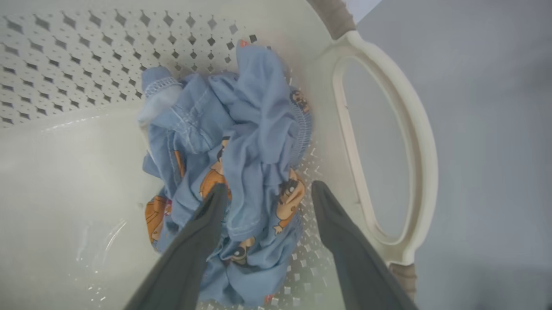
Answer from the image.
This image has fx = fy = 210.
Operator: Please tell me the depth of the point at <510, 289> as seen from the camera. (in inches)
Robot: 13.8
Operator: Would you say the point at <395, 39> lies more than 6 in from where the camera is? Write 1 for yes and 0 for no.
Robot: 1
Operator: Along the viewing direction, how far away is the point at <84, 18>, in inches?
Robot: 3.6
Operator: I want to know how far the point at <173, 176> is from the point at <447, 277>. (in inches)
Robot: 15.7
